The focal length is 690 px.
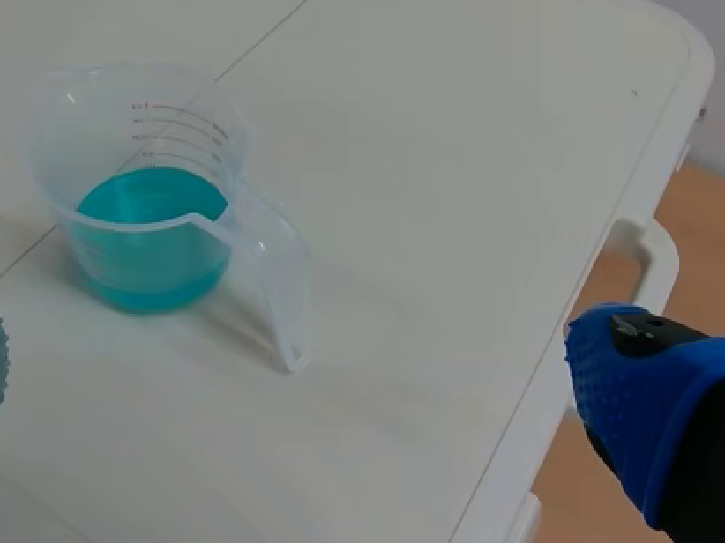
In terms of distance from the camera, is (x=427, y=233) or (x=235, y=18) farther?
(x=235, y=18)

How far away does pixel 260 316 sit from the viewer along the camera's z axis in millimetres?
349

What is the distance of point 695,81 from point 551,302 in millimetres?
238

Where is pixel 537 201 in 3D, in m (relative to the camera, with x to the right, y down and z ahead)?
(0.104, -0.041, 0.417)

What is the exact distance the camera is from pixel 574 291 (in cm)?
38.0

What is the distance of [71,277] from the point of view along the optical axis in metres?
0.349

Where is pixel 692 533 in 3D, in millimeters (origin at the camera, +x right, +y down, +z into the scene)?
(43, 34, 88)

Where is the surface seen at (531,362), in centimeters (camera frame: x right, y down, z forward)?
(8.7, 4.7, 35.4)

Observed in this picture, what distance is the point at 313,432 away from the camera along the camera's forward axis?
1.043ft

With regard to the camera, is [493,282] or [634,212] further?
[634,212]

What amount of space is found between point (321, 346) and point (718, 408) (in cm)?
26.9

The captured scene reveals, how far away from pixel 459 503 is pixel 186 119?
8.70 inches

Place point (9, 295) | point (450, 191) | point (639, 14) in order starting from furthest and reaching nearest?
point (639, 14) → point (450, 191) → point (9, 295)

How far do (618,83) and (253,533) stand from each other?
0.386m

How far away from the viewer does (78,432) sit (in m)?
0.304

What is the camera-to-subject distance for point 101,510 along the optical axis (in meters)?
0.286

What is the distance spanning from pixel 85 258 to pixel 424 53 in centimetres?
28.0

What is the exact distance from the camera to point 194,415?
12.43 inches

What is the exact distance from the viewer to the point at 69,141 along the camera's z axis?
320 mm

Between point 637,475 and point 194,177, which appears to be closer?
point 637,475

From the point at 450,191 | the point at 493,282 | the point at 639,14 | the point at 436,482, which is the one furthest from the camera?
the point at 639,14

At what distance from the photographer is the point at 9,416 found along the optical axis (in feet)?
0.999

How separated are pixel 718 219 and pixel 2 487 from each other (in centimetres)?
67.8
